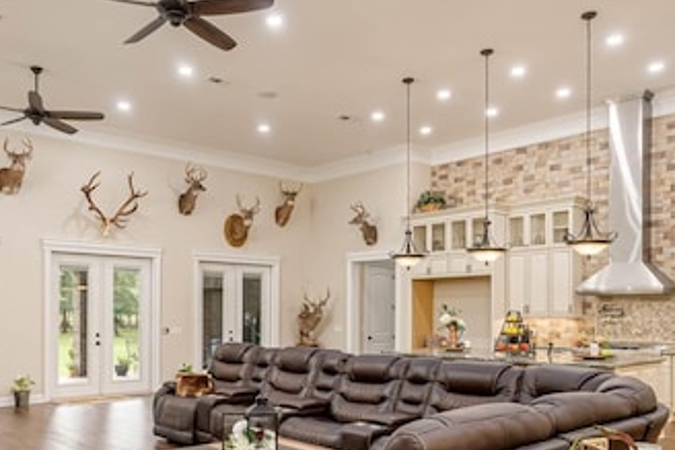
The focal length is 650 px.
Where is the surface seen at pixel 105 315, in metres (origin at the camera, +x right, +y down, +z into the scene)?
(-3.47, 1.36, 9.38)

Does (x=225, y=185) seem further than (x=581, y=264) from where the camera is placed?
Yes

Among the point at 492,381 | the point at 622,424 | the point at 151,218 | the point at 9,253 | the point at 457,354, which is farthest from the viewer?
the point at 151,218

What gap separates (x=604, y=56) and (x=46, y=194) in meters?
7.13

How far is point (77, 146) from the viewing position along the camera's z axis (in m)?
9.28

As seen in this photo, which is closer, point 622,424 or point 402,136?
point 622,424

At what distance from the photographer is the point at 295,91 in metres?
8.11

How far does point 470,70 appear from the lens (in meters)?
7.52

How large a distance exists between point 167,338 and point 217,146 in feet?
10.5

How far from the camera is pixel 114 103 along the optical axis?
8.38 meters

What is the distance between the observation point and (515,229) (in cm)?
934

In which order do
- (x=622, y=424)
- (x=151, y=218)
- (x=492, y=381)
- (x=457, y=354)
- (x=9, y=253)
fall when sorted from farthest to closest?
(x=151, y=218) > (x=9, y=253) > (x=457, y=354) > (x=492, y=381) > (x=622, y=424)

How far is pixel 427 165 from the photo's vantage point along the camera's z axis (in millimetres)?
10907

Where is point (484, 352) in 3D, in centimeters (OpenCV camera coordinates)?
(163, 144, 719)

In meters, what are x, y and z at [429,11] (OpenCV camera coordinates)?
(0.79, -1.85, 6.06)

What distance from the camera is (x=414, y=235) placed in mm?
10322

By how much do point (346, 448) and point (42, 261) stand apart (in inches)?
237

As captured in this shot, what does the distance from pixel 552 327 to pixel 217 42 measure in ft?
20.2

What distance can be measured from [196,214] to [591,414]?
8.54 meters

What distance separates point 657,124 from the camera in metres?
8.57

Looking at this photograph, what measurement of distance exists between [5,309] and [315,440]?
561 centimetres

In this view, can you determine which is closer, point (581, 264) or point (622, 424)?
point (622, 424)

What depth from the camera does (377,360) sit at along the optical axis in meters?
5.38
